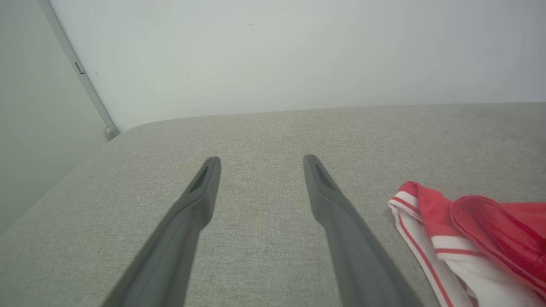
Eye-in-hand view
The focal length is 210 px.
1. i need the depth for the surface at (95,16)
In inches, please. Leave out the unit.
21.9
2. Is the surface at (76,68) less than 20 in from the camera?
no
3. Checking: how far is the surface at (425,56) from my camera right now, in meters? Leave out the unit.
0.548
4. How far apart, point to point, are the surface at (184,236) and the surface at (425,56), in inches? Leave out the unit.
27.7
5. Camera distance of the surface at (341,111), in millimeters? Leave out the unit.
437
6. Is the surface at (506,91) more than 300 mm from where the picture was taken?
yes
